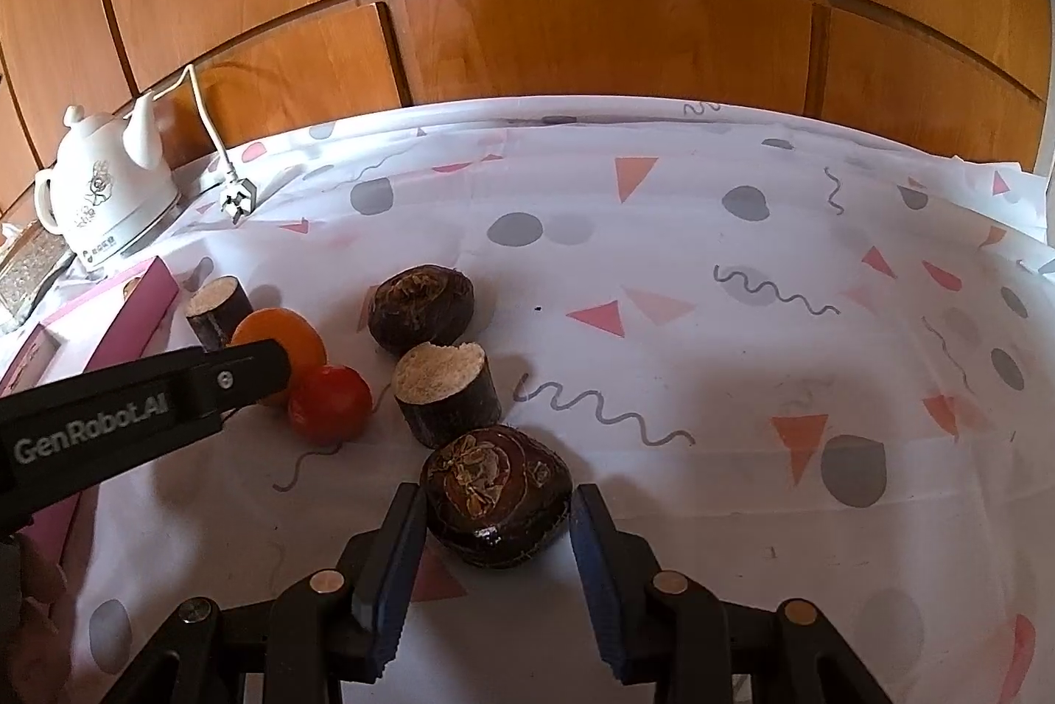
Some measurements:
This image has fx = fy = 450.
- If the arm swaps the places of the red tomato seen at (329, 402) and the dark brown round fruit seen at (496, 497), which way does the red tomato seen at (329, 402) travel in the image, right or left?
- right
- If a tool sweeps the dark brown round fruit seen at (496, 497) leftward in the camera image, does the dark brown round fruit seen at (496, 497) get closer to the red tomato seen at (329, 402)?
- yes
